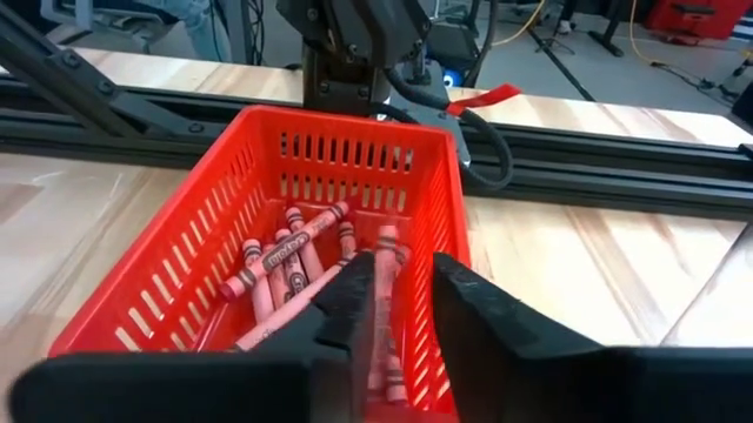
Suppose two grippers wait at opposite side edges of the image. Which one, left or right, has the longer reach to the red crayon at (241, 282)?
Right

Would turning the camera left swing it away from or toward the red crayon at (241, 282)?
Toward

